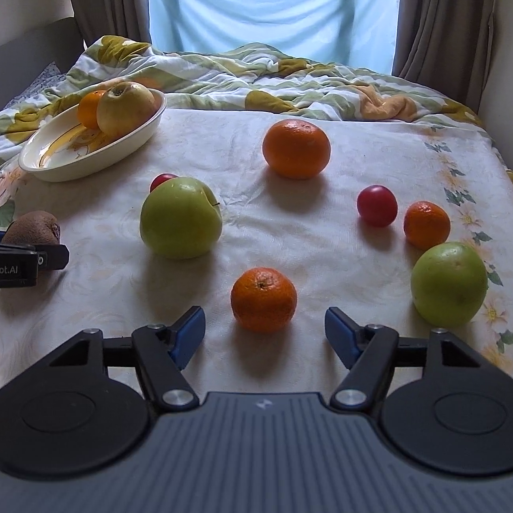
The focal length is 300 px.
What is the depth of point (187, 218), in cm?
16.3
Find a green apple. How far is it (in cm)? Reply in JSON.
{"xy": [181, 218], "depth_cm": 16.2}
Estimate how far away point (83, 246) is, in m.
0.200
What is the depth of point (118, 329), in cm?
15.7
